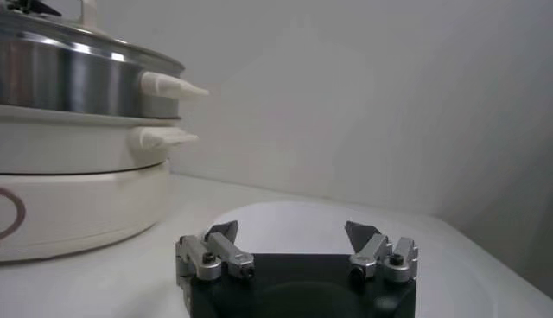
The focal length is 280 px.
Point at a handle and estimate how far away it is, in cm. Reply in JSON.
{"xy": [160, 85], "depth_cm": 30.0}
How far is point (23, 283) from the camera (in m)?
0.246
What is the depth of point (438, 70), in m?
0.587
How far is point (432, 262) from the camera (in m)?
0.360
